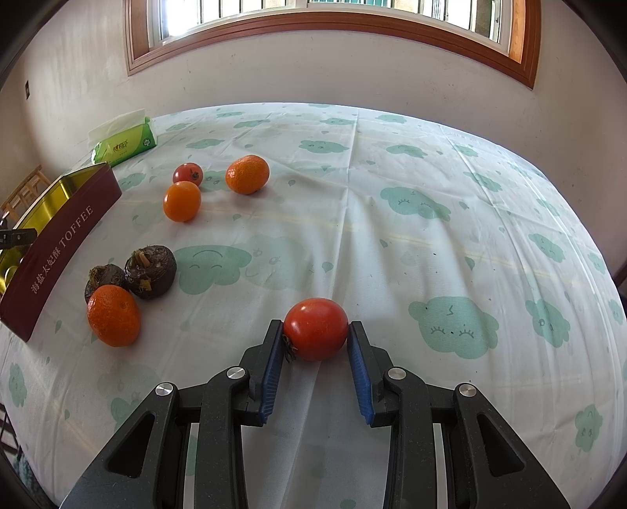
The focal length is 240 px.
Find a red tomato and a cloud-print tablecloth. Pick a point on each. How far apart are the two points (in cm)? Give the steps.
Red tomato: at (316, 328), depth ≈ 10.6 cm
Cloud-print tablecloth: at (392, 219), depth ≈ 19.1 cm
Offset in the image plane ≈ 9.2 cm
Depth offset = 19.1 - 10.6 = 8.5 cm
Total distance = √(offset in the image plane² + depth offset²) = √(9.2² + 8.5²) = 12.5 cm
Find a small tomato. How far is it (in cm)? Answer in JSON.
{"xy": [188, 173], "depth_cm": 20.6}
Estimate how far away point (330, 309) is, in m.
0.112
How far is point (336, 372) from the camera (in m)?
0.114
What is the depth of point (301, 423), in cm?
9.7
